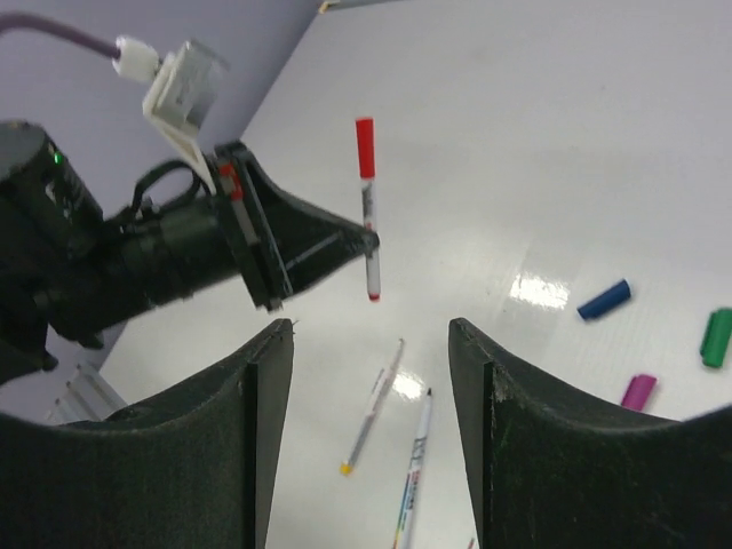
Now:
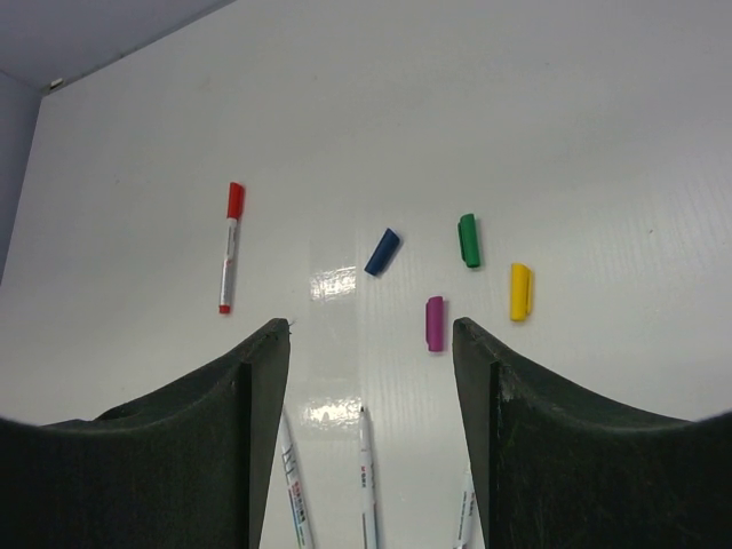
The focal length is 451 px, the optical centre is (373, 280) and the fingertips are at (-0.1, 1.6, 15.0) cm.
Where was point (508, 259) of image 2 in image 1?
out of view
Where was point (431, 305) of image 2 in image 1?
[640, 382]
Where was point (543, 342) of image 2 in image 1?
out of view
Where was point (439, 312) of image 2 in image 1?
[646, 392]
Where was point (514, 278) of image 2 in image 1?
out of view
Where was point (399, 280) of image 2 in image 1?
[612, 338]
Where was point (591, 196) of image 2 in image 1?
out of view
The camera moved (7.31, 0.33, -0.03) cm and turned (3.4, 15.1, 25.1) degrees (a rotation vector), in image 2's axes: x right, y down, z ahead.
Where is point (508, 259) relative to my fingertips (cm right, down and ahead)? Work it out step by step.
In image 1: out of view, so can't triangulate
Depth by eye ≈ 33.9 cm
Right of the camera = (x - centre x) × depth / focal length = (508 - 373) × 33.9 / 451 = 10.1 cm
Down from the camera = (y - centre y) × depth / focal length = (259 - 280) × 33.9 / 451 = -1.6 cm
From the fingertips = (right, down, depth) - fingertips = (10.1, -1.6, 33.9) - (-0.1, 1.6, 15.0) = (10.2, -3.2, 18.9) cm
Would closing now pinch that exact spot? no
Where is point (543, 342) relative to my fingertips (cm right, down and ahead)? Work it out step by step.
In image 1: out of view, so can't triangulate
Depth by eye ≈ 31.3 cm
Right of the camera = (x - centre x) × depth / focal length = (543 - 373) × 31.3 / 451 = 11.8 cm
Down from the camera = (y - centre y) × depth / focal length = (342 - 280) × 31.3 / 451 = 4.3 cm
From the fingertips = (right, down, depth) - fingertips = (11.8, 4.3, 31.3) - (-0.1, 1.6, 15.0) = (11.9, 2.7, 16.3) cm
Would closing now pinch that exact spot? no
